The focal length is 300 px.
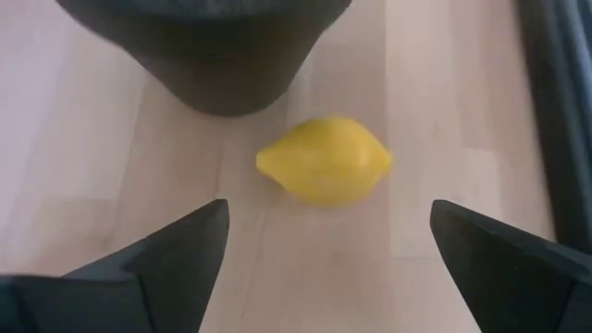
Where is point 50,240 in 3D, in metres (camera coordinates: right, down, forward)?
(-0.120, 0.036, 0.144)

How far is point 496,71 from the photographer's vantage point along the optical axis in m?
0.217

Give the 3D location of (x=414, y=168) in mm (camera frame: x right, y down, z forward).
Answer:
(74, 1, 186)

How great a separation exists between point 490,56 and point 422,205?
0.433ft

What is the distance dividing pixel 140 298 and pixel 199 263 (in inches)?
1.00

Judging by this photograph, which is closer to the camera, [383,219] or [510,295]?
[510,295]

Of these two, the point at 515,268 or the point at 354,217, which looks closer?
the point at 515,268

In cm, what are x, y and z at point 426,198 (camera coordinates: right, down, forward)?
(8.0, 1.9, 18.1)

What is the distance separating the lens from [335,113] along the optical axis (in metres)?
0.188

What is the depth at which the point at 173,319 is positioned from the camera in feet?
0.240

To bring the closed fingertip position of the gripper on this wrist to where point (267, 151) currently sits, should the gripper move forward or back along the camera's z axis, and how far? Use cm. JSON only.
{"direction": "forward", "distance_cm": 4.2}

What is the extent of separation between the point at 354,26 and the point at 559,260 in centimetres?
19.0

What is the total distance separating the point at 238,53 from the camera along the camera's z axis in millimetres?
92

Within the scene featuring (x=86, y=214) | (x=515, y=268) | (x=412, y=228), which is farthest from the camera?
(x=412, y=228)

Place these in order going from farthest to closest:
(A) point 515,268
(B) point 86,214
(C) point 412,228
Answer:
(C) point 412,228, (B) point 86,214, (A) point 515,268

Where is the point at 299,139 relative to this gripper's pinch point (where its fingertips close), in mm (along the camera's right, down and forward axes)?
(-9, -32, 35)

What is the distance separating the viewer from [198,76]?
0.360 ft

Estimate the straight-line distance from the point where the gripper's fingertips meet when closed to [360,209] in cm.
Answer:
6.9

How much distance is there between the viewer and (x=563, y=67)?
0.207m

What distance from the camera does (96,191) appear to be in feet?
0.503

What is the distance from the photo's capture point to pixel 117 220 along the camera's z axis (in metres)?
0.151

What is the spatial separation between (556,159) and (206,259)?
0.226 meters

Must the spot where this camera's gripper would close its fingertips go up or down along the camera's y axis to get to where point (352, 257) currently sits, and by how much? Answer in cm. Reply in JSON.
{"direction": "down", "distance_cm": 3.1}

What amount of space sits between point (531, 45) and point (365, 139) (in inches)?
7.06

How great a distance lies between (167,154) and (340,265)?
0.112 m

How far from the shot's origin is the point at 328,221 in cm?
16.8

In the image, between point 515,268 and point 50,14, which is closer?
point 515,268
